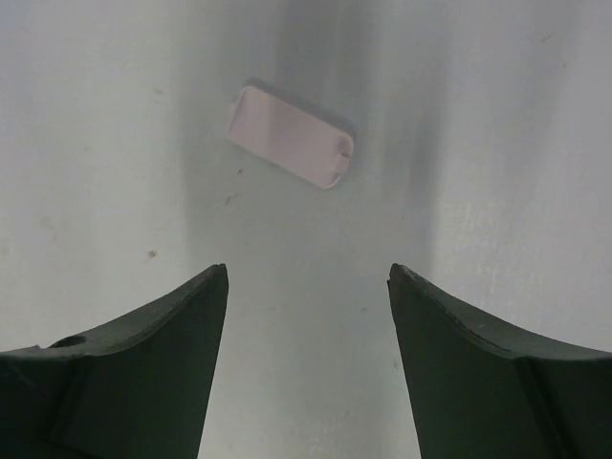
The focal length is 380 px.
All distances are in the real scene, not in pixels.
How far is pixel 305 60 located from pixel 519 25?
9.2cm

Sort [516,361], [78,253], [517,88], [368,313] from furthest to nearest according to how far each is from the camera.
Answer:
1. [78,253]
2. [368,313]
3. [517,88]
4. [516,361]

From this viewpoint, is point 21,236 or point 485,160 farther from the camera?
point 21,236

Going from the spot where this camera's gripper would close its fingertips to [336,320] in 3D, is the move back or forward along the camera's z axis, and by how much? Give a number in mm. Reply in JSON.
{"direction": "forward", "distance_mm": 48}

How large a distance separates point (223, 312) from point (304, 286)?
0.062m

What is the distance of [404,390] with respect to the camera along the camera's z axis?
0.646 ft

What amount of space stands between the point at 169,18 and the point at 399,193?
0.142m

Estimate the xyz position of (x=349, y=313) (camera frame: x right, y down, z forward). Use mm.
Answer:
(20, 42, 195)

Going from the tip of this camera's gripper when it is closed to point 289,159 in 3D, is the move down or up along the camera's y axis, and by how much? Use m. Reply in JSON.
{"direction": "up", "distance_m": 0.053}

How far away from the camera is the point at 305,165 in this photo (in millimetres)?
185

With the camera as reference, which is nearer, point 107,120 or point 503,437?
point 503,437

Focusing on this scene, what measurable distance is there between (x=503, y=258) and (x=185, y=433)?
150 mm

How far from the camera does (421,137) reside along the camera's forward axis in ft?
0.562

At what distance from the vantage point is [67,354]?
0.206 ft

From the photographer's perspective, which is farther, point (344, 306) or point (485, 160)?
point (344, 306)

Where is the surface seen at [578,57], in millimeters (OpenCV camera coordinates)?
(110, -72, 152)

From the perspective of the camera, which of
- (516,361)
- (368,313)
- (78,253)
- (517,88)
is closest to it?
(516,361)

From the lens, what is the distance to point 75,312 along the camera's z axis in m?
0.231

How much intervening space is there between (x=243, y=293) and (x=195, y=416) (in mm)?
99

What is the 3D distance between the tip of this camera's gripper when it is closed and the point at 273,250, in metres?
0.051

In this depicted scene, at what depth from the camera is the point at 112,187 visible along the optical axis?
0.208m

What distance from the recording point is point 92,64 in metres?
0.196

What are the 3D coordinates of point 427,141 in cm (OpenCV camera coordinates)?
(5.4, -4.2, 17.1)

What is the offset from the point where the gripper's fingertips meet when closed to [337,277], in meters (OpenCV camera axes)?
(0.015, 0.007, 0.043)

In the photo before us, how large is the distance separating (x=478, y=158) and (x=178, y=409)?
0.153 m

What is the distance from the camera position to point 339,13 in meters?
0.168

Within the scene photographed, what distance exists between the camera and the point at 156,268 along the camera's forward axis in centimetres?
21.3
